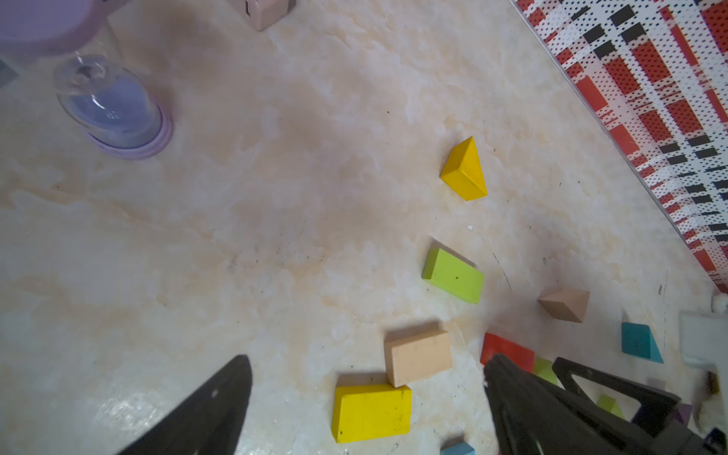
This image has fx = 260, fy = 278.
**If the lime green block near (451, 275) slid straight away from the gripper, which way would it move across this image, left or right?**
Right

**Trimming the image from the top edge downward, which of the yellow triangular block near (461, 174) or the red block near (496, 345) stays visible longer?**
The red block

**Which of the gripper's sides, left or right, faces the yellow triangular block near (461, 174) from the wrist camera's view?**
Right

